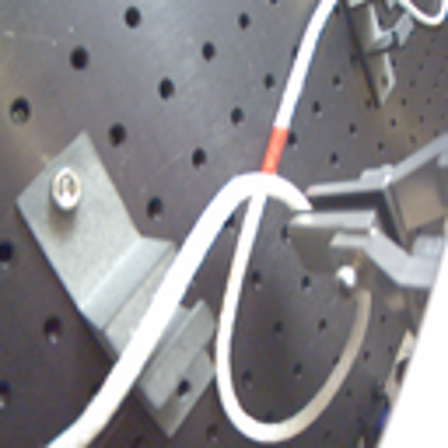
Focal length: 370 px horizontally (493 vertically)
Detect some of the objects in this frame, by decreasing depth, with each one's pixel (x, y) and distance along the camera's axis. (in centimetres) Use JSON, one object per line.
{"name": "gray metal bracket", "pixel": [372, 40], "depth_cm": 21.9}
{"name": "white cable", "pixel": [313, 26], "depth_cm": 17.4}
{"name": "white cable", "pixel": [253, 428], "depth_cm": 15.1}
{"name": "gray metal bracket", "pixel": [75, 211], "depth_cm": 11.3}
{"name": "silver hex socket screw", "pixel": [64, 183], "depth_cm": 10.8}

